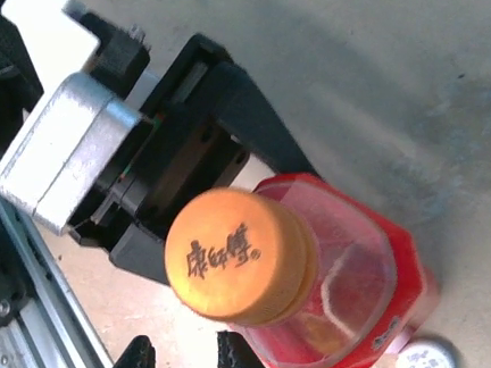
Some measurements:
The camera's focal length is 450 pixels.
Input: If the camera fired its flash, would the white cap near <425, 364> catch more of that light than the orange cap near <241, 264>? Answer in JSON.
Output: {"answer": "no"}
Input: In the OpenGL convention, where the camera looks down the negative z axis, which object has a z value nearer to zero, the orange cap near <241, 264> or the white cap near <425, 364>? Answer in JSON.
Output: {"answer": "the orange cap"}
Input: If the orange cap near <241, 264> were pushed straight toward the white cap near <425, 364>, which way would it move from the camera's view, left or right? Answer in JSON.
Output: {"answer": "right"}
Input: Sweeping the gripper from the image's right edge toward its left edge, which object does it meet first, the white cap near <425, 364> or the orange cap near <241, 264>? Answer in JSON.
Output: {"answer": "the white cap"}
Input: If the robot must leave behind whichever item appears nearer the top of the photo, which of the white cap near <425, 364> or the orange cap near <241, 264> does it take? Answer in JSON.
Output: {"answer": "the white cap"}
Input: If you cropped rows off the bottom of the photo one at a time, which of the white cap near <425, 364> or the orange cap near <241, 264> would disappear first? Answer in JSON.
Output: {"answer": "the white cap"}
